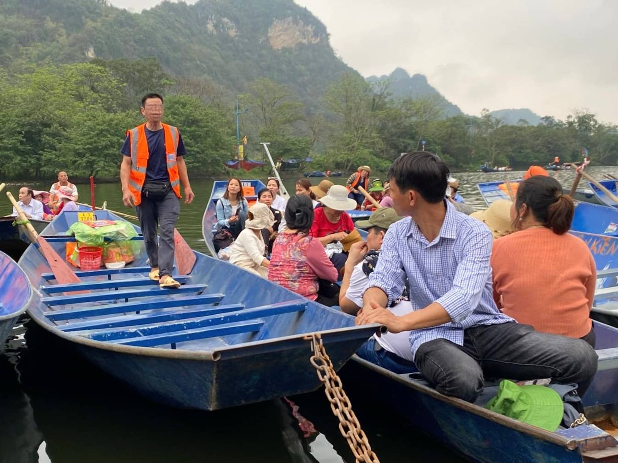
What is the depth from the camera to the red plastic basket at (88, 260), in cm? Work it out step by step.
Edge pixels: (90, 246), (90, 270)
Actual size parallel to the image plane ≈ 26.0 cm
Size in the image = 270 − 246 = 24 px
Focal length ≈ 570 px
Distance = focal length × actual size ÷ size in the image = 570 × 26.0 ÷ 24 = 617.5 cm
